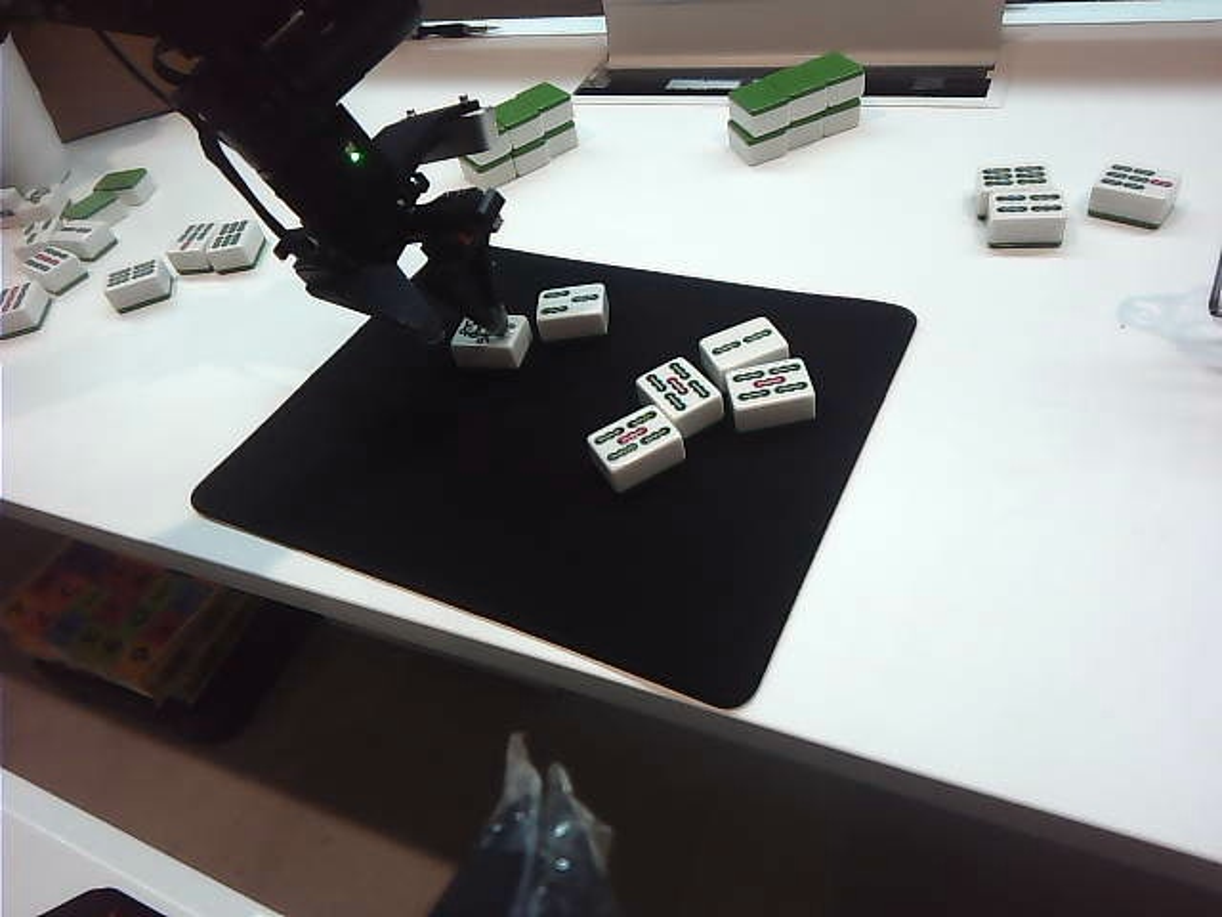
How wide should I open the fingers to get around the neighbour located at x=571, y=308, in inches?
Best guess: 1.9in.
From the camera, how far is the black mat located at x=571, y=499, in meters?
Close to 0.473m.
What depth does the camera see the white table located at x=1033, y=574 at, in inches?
Depth: 15.5in.
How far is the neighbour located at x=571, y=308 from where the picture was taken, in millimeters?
The camera is 557mm from the neighbour located at x=571, y=308.
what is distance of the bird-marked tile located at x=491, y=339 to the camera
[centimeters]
It's about 54.9cm away.
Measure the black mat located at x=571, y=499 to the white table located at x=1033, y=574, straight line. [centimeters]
approx 22.9cm
